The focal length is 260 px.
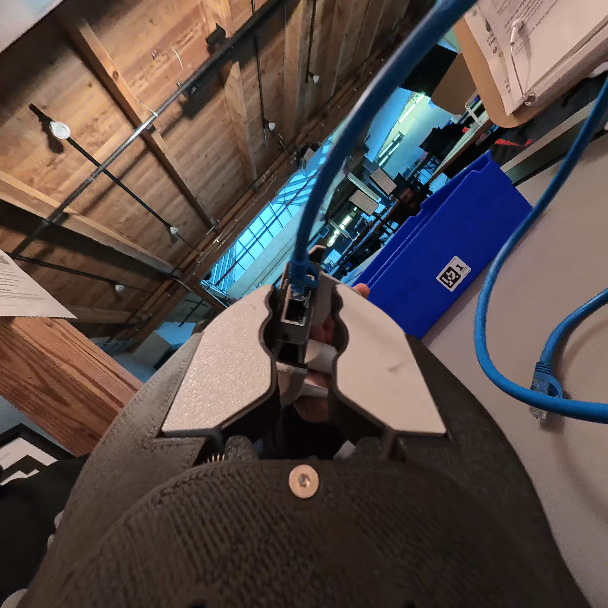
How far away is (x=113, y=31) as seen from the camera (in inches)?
81.27

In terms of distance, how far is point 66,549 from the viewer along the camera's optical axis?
0.044 m

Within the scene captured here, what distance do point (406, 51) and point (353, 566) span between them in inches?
4.24

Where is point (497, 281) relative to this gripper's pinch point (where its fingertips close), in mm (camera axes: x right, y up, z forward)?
(229, 19, 158)

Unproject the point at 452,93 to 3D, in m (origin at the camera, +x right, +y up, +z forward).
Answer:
(0.936, 1.325, 1.609)

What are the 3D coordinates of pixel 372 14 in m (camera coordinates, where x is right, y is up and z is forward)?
(1.274, 5.399, 4.761)

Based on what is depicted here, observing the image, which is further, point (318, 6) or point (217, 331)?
point (318, 6)

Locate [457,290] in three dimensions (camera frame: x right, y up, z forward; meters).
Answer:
(0.210, 0.019, 0.350)

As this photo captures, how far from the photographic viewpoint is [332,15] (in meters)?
4.079

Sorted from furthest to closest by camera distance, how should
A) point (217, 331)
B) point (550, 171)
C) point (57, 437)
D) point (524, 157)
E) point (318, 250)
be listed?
point (57, 437) > point (524, 157) > point (550, 171) > point (318, 250) > point (217, 331)

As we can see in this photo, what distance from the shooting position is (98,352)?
0.829 m

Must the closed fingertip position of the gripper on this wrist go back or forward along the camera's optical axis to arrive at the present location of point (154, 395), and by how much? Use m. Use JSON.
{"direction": "back", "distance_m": 0.074}

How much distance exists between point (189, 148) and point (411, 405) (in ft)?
14.562

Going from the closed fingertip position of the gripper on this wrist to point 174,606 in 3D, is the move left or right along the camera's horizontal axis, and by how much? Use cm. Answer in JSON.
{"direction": "left", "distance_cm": 1.9}

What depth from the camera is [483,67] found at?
373mm

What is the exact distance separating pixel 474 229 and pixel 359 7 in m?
6.582

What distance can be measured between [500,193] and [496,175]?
2.3 cm

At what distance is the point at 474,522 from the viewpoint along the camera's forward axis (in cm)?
4.5

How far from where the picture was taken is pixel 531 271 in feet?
0.872

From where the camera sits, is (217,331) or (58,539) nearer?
(58,539)

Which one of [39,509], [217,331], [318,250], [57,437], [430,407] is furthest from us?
[57,437]

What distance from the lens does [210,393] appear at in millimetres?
72

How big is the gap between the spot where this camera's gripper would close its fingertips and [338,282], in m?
0.048

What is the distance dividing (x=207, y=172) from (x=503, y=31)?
4.660 m

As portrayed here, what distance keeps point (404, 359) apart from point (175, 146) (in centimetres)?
423.6

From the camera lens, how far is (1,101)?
1.828 meters

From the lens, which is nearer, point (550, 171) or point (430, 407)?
point (430, 407)
